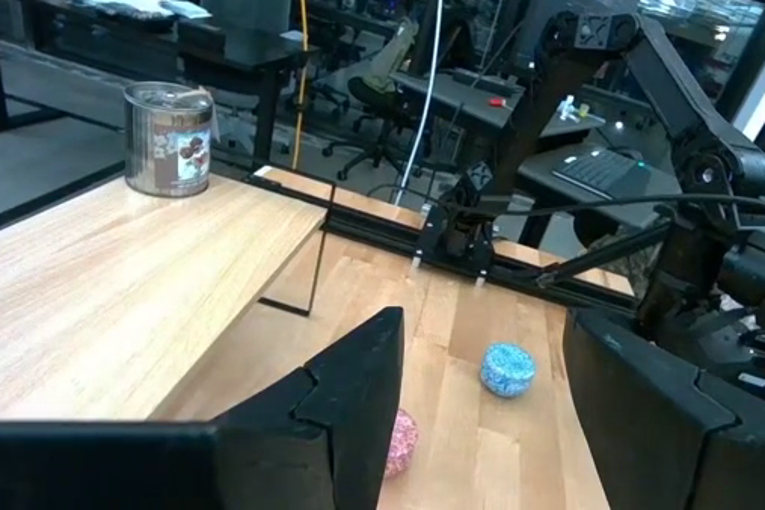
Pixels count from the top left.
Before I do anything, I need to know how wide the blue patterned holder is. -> roughly 6.0 cm
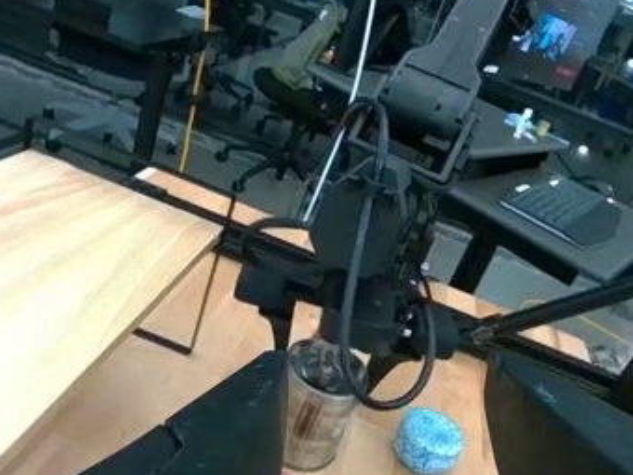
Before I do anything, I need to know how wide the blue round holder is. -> roughly 5.9 cm
